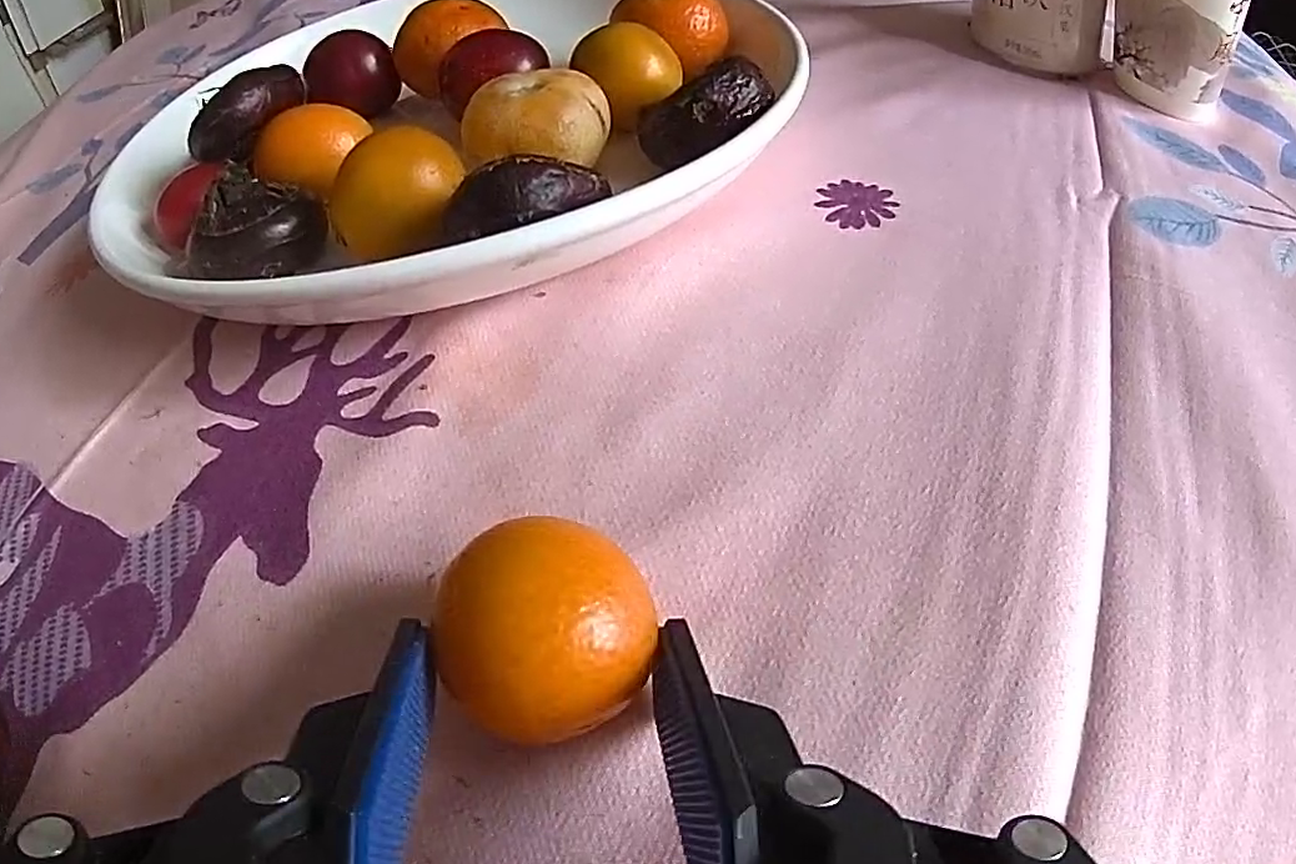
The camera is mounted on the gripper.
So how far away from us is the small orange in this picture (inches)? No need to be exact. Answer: 4 in
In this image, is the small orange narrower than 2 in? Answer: Yes
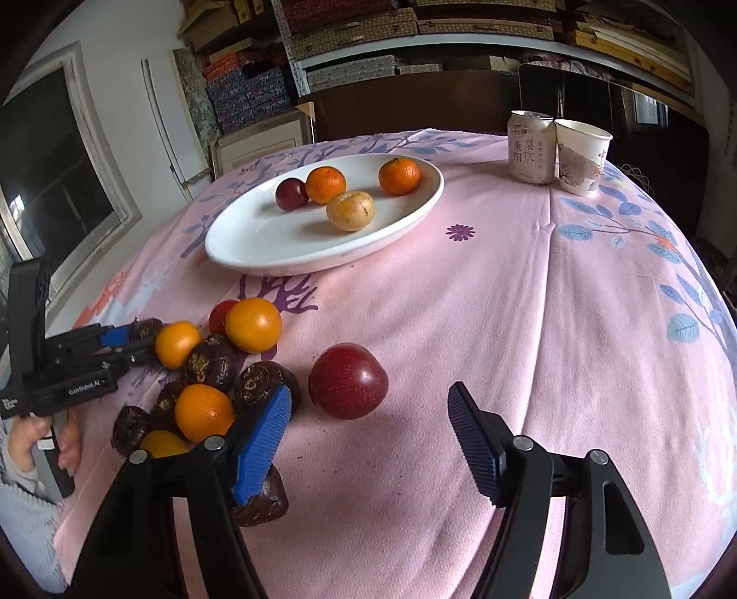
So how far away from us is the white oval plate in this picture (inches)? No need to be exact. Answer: 11 in
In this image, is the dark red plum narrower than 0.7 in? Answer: No
